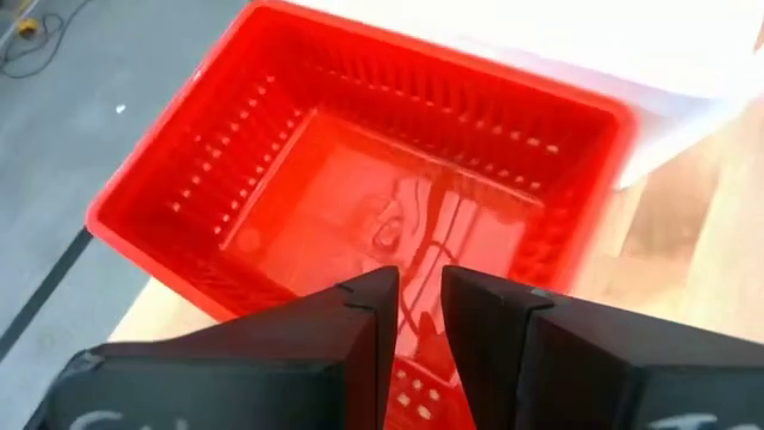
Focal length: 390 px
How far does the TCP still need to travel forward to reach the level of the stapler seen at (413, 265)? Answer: Not in frame
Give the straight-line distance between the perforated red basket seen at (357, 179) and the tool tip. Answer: About 252 mm
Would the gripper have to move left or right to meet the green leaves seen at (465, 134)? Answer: Green leaves not visible
